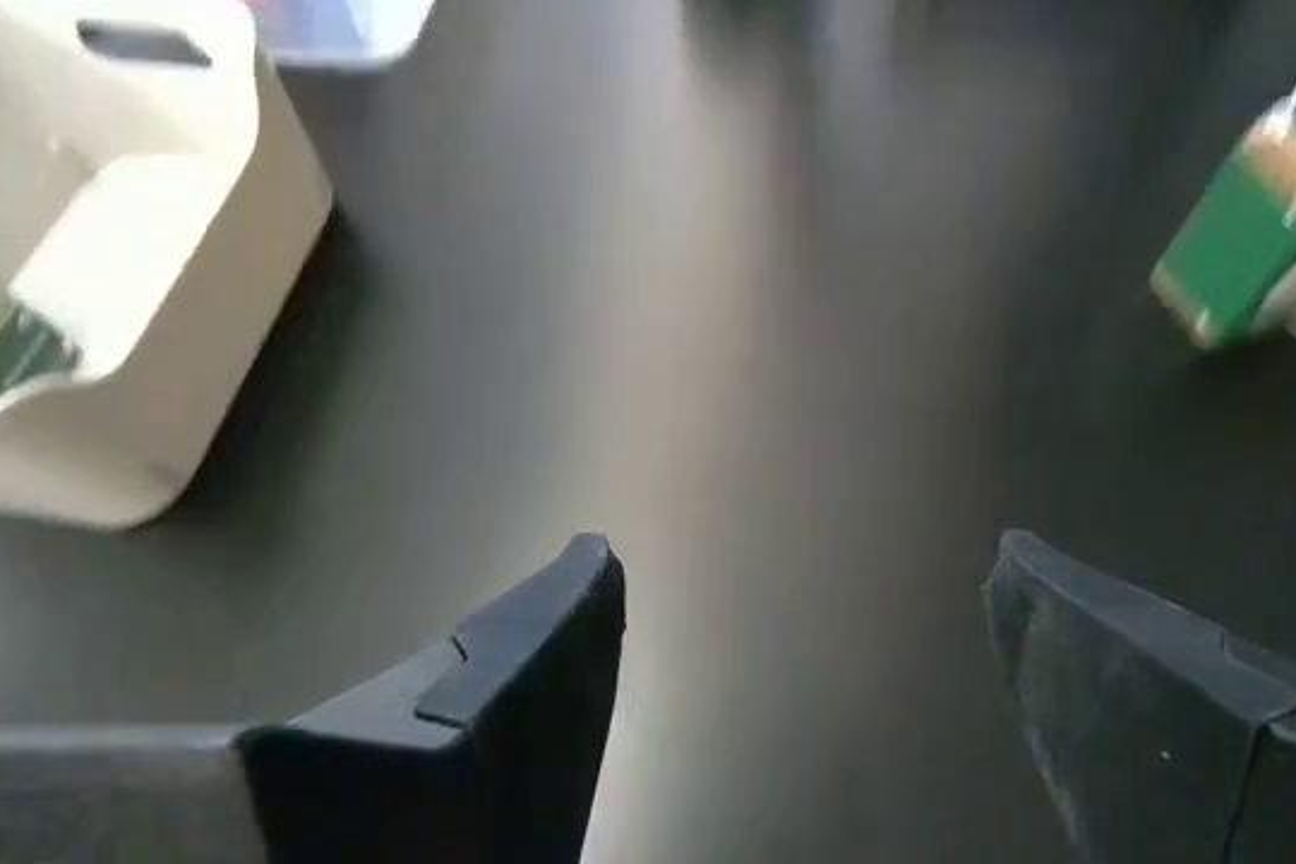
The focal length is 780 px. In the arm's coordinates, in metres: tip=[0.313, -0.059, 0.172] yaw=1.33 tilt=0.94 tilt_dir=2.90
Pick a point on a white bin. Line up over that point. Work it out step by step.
White bin: pixel (102, 286)
Going straight down, the gripper lands at: (771, 788)
Error right in the image ≈ -0.289 m
Error up in the image ≈ 0.201 m
Image right, in the arm's axes = (cos(yaw), sin(yaw)) = (cos(1.33), sin(1.33)) = (0.238, 0.971)
Image up, in the arm's axes = (-sin(yaw), cos(yaw)) = (-0.971, 0.238)
Move = error right × image right + error up × image up = -0.289 × (0.238, 0.971) + 0.201 × (-0.971, 0.238) = (-0.264, -0.233) m
New position = tip + move = (0.313, -0.059) + (-0.264, -0.233) = (0.049, -0.292) m
Distance to move = √((-0.264)² + (-0.233)²) = 0.352 m
Lined up before the move (within 0.02 m)? 0.352 ≥ 0.02, so no
